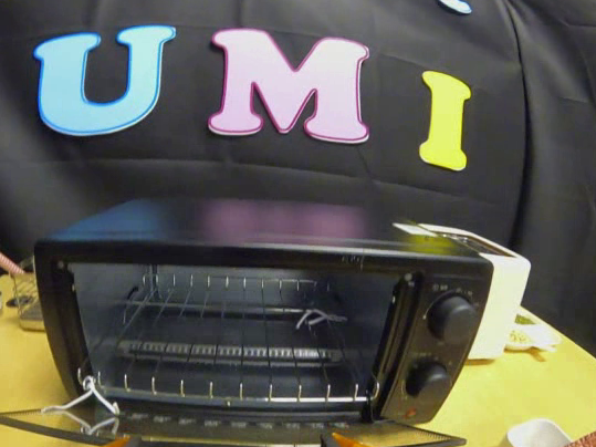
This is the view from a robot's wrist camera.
- white appliance (x, y): 498,299
- distant one of the spot at 143,234, the spot at 96,312: The spot at 96,312
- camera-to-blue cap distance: Not in view
